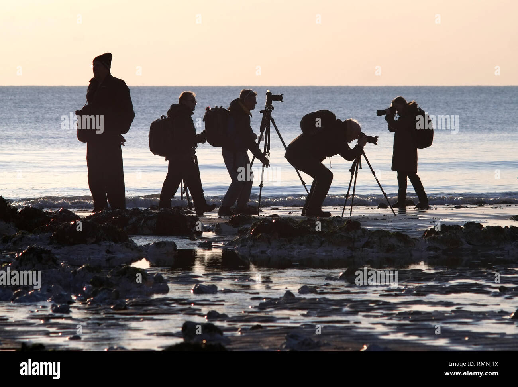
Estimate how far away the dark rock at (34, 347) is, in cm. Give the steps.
Opposite edges: (20, 346), (45, 347)
Physical size: about 14.4 cm
Size in pixels = sqrt((45 - 20)^2 + (347 - 346)^2) = 25 px
Focal length: about 1610 px
Depth = focal length * physical size / size in pixels = 1610 * 14.4 / 25 = 927.4 cm
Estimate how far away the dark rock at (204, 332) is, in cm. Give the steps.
Opposite edges: (182, 336), (227, 339)
Physical size: about 27.5 cm
Size in pixels = sqrt((227 - 182)^2 + (339 - 336)^2) = 45 px
Depth = focal length * physical size / size in pixels = 1610 * 27.5 / 45 = 983.9 cm
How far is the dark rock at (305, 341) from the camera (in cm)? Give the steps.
Opposite edges: (283, 343), (321, 343)
Physical size: about 22.3 cm
Size in pixels = 321 - 283 = 38 px
Depth = focal length * physical size / size in pixels = 1610 * 22.3 / 38 = 944.8 cm
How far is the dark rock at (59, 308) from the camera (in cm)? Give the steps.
Opposite edges: (50, 308), (70, 309)
Physical size: about 13.4 cm
Size in pixels = sqrt((70 - 50)^2 + (309 - 308)^2) = 20 px
Depth = focal length * physical size / size in pixels = 1610 * 13.4 / 20 = 1078.7 cm
